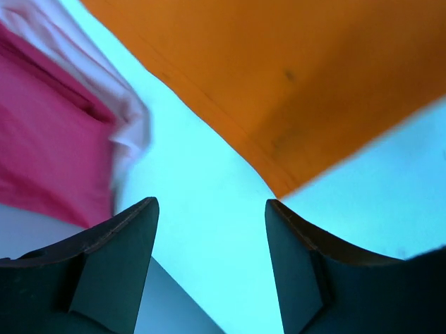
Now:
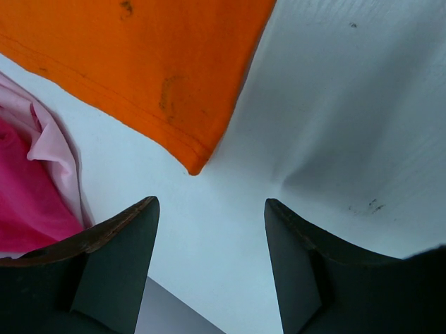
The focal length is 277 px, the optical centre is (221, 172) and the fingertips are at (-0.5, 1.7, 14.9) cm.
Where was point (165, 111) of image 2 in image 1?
[275, 149]
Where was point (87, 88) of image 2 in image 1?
[206, 107]
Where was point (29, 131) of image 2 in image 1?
[117, 116]
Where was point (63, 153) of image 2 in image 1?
[139, 141]
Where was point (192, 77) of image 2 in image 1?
[314, 138]
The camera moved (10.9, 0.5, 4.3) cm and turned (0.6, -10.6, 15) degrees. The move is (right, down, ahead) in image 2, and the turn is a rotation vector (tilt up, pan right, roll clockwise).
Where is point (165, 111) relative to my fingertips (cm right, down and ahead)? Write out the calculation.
Same point in image 1: (275, 149)
Lens distortion: small
With the camera's turn undone = (275, 149) rotated by (-0.6, 10.6, -15) degrees = (322, 130)
Disparity in x = 322 - 165 = 157 px
Pixels from centre = 322 - 221 = 101 px
Depth = (focal length * move right - pixels from centre * move ahead) / disparity = (277 * 10.9 - 101 * 4.3) / 157 = (3019.3 - 434.3) / 157 = 2585 / 157 = 16.5 cm
Right of the camera = (x - centre x) * depth / focal length = (165 - 221) * 16.5 / 277 = -3.3 cm
Down from the camera = (y - centre y) * depth / focal length = (111 - 172) * 16.5 / 277 = -3.6 cm
From the fingertips = (right, down, depth) - fingertips = (-3.3, -3.6, 16.5) - (-0.5, 1.7, 14.9) = (-2.8, -5.3, 1.6) cm
Between the fingers? no
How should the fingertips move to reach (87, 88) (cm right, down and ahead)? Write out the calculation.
Same point in image 1: (206, 107)
Lens distortion: small
With the camera's turn undone = (206, 107) rotated by (-0.6, 10.6, -15) degrees = (241, 109)
Disparity in x = 241 - 87 = 154 px
Pixels from centre = 241 - 221 = 20 px
Depth = (focal length * move right - pixels from centre * move ahead) / disparity = (277 * 10.9 - 20 * 4.3) / 154 = (3019.3 - 86) / 154 = 2933.3 / 154 = 19.0 cm
Right of the camera = (x - centre x) * depth / focal length = (87 - 221) * 19.0 / 277 = -9.2 cm
Down from the camera = (y - centre y) * depth / focal length = (88 - 172) * 19.0 / 277 = -5.8 cm
From the fingertips = (right, down, depth) - fingertips = (-9.2, -5.8, 19.0) - (-0.5, 1.7, 14.9) = (-8.7, -7.5, 4.1) cm
Between the fingers? no
